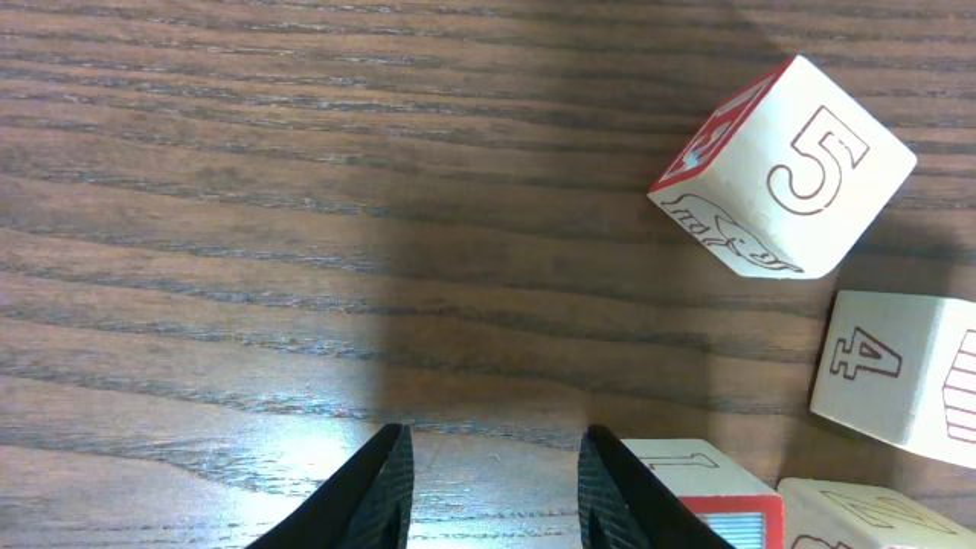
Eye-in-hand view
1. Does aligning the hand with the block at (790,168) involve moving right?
yes
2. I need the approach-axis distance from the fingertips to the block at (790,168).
0.017 metres
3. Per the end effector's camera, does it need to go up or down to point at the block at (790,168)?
up
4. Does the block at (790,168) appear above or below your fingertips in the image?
above
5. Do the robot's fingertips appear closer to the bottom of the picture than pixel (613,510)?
no
